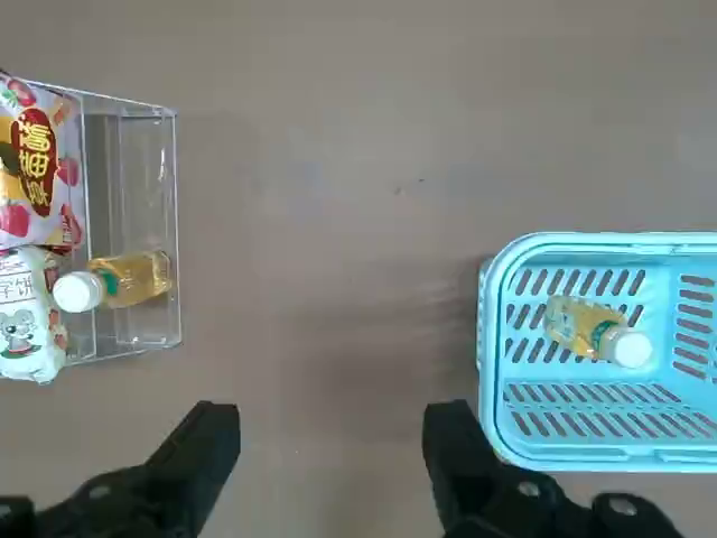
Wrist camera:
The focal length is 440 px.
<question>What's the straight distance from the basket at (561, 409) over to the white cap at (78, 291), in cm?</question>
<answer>roughly 54.3 centimeters</answer>
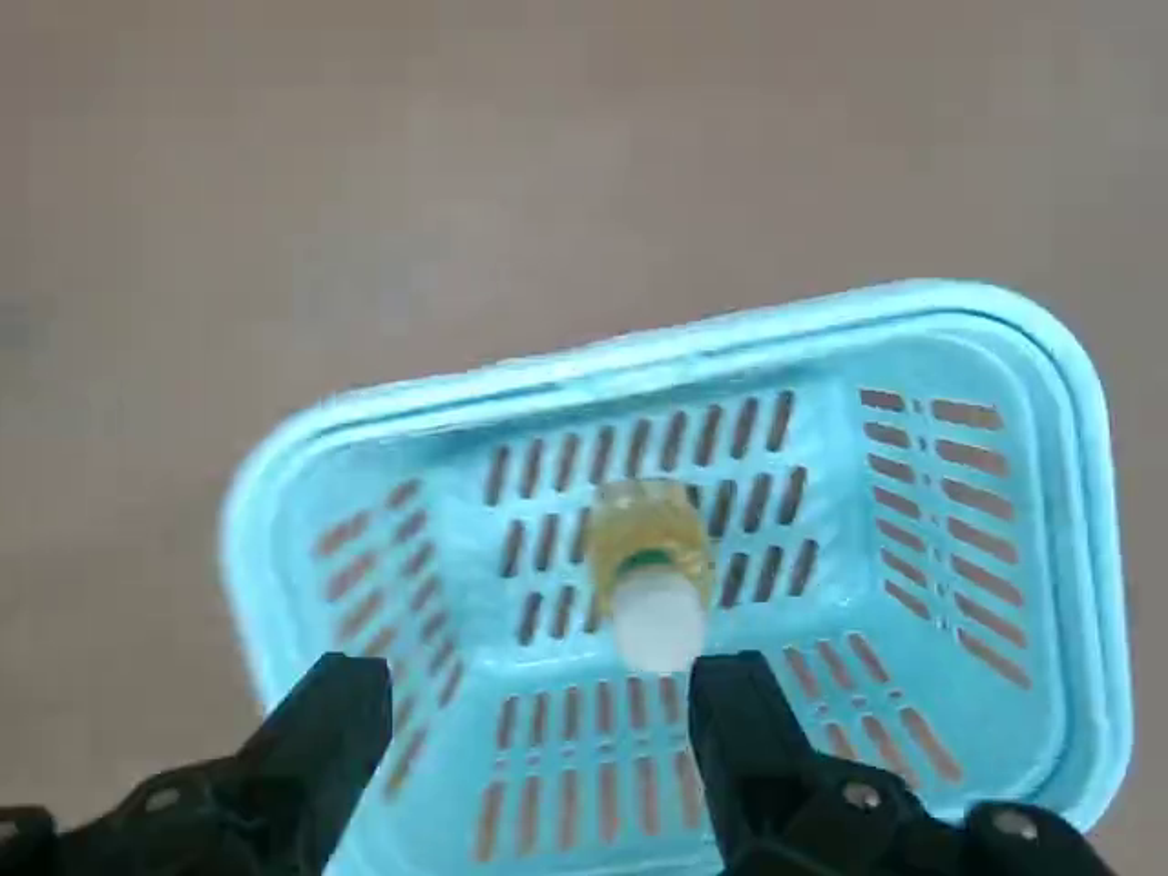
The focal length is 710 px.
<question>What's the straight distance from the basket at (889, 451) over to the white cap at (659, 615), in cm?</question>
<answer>roughly 17.9 centimeters</answer>
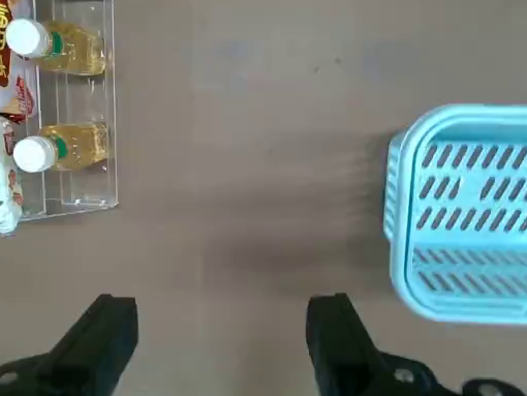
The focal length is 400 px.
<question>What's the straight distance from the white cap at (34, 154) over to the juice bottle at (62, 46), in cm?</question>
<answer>roughly 13.5 centimeters</answer>
